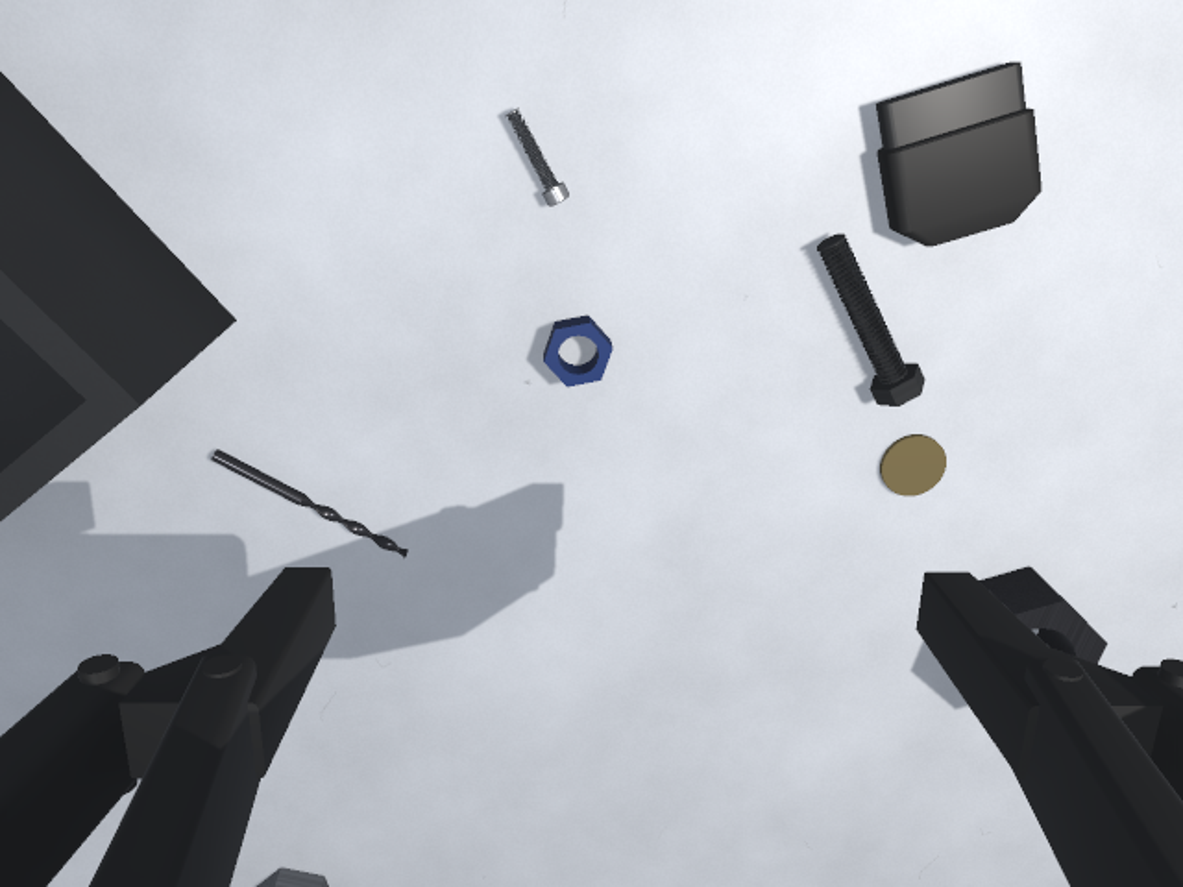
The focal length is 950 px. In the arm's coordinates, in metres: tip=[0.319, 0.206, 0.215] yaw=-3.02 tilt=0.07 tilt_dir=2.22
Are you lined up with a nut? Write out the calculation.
Nut: pixel (581, 370)
Going straight down, the gripper lands at: (590, 375)
Offset right in the picture ≈ -0.003 m
Offset up in the picture ≈ 0.003 m
Picture right, in the arm's axes = (cos(yaw), sin(yaw)) = (cos(-3.02), sin(-3.02)) = (-0.993, -0.121)
Picture up, in the arm's axes = (-sin(yaw), cos(yaw)) = (0.121, -0.993)
Move = offset right · picture right + offset up · picture up = -0.003 · (-0.993, -0.121) + 0.003 · (0.121, -0.993) = (0.003, -0.003) m
New position = tip + move = (0.319, 0.206) + (0.003, -0.003) = (0.322, 0.203) m
Length of the move = √(0.003² + (-0.003)²) = 0.004 m
Lined up (within 0.02 m)? 0.004 < 0.02, so yes
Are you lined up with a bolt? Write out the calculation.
Bolt: pixel (538, 161)
Going straight down, the gripper lands at: (590, 375)
Offset right in the picture ≈ -0.013 m
Offset up in the picture ≈ 0.057 m
Picture right, in the arm's axes = (cos(yaw), sin(yaw)) = (cos(-3.02), sin(-3.02)) = (-0.993, -0.121)
Picture up, in the arm's axes = (-sin(yaw), cos(yaw)) = (0.121, -0.993)
Move = offset right · picture right + offset up · picture up = -0.013 · (-0.993, -0.121) + 0.057 · (0.121, -0.993) = (0.020, -0.055) m
New position = tip + move = (0.319, 0.206) + (0.020, -0.055) = (0.339, 0.151) m
Length of the move = √(0.020² + (-0.055)²) = 0.059 m
Lined up (within 0.02 m)? 0.059 ≥ 0.02, so no
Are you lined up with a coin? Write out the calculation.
Coin: pixel (912, 464)
Going straight down, the gripper lands at: (590, 375)
Offset right in the picture ≈ 0.093 m
Offset up in the picture ≈ -0.027 m
Picture right, in the arm's axes = (cos(yaw), sin(yaw)) = (cos(-3.02), sin(-3.02)) = (-0.993, -0.121)
Picture up, in the arm's axes = (-sin(yaw), cos(yaw)) = (0.121, -0.993)
Move = offset right · picture right + offset up · picture up = 0.093 · (-0.993, -0.121) + (-0.027) · (0.121, -0.993) = (-0.096, 0.016) m
New position = tip + move = (0.319, 0.206) + (-0.096, 0.016) = (0.223, 0.222) m
Length of the move = √((-0.096)² + 0.016²) = 0.097 m
Lined up (within 0.02 m)? 0.097 ≥ 0.02, so no
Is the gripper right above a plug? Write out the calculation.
Plug: pixel (958, 156)
Going straight down, the gripper lands at: (590, 375)
Offset right in the picture ≈ 0.089 m
Offset up in the picture ≈ 0.060 m
Picture right, in the arm's axes = (cos(yaw), sin(yaw)) = (cos(-3.02), sin(-3.02)) = (-0.993, -0.121)
Picture up, in the arm's axes = (-sin(yaw), cos(yaw)) = (0.121, -0.993)
Move = offset right · picture right + offset up · picture up = 0.089 · (-0.993, -0.121) + 0.060 · (0.121, -0.993) = (-0.081, -0.070) m
New position = tip + move = (0.319, 0.206) + (-0.081, -0.070) = (0.238, 0.136) m
Length of the move = √((-0.081)² + (-0.070)²) = 0.107 m
Lined up (within 0.02 m)? 0.107 ≥ 0.02, so no
